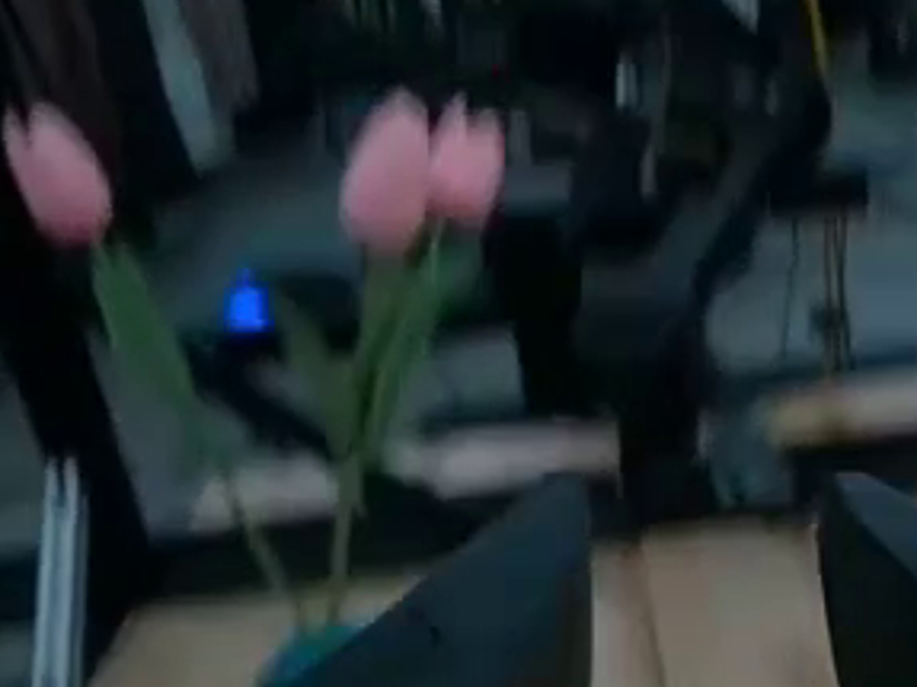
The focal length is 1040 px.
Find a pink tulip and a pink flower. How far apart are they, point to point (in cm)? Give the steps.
Pink tulip: pixel (385, 202), depth ~ 37.5 cm
Pink flower: pixel (55, 170), depth ~ 43.0 cm
Difference across the image ~ 15.2 cm
Depth difference = 43.0 - 37.5 = 5.5 cm
Total distance = sqrt(difference across the image**2 + depth difference**2) = sqrt(15.2**2 + 5.5**2) = 16.2 cm
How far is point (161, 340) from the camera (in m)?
0.435
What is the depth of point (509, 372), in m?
1.063
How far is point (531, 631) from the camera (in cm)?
7.1
